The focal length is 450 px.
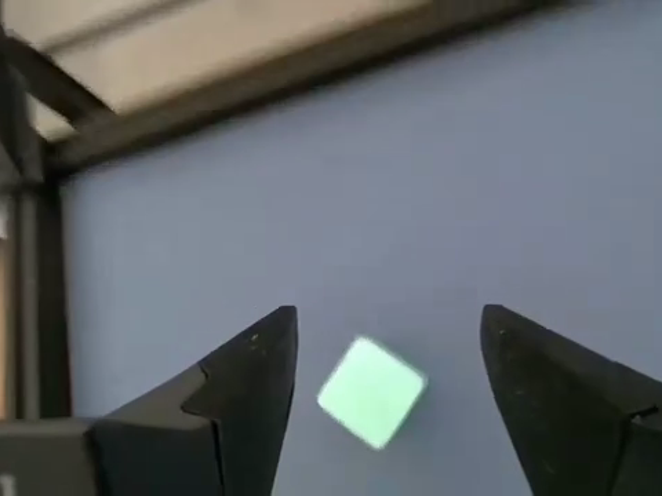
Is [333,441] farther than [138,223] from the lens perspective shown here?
No

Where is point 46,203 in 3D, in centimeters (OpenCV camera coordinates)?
(-14.4, -2.3, 23.1)

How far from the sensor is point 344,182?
0.655 ft

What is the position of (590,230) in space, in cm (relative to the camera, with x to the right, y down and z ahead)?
(10.2, -0.7, 17.0)

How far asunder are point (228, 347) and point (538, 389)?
0.056 meters

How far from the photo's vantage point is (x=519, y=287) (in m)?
0.172

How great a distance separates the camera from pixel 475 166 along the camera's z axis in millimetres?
187

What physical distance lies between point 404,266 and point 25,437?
0.158 metres

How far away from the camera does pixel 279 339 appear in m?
0.086

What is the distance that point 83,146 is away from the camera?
23.2 cm

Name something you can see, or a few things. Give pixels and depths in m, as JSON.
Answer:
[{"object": "pale teal block", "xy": [373, 393], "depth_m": 0.161}]

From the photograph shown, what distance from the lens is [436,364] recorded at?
172mm

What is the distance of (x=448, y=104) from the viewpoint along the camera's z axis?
0.197 meters

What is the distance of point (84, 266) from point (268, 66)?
0.435ft

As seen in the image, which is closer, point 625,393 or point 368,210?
point 625,393

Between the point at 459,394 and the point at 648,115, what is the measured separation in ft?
0.458

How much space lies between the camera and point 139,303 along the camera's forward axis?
0.211m

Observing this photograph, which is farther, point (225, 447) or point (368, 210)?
point (368, 210)
